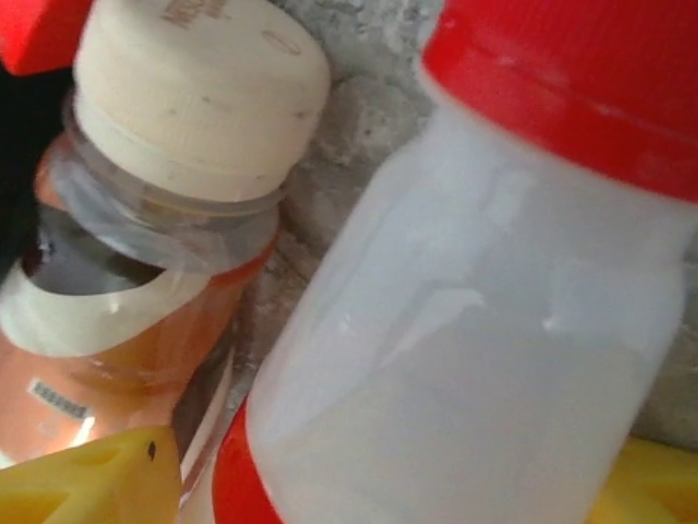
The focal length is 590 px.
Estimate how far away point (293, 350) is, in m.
0.072
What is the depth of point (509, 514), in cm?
6.3
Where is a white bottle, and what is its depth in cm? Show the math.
Pixel: (428, 431)
Edges: (364, 198), (667, 347)
Apparent size = √((667 - 364)² + (347 - 198)²) = 338 px
Actual size ≈ 3.7 cm
Depth = focal length × actual size / apparent size = 590 × 3.7 / 338 = 6.5 cm
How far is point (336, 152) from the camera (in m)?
0.094
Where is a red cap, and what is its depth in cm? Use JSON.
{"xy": [635, 24], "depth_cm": 4.9}
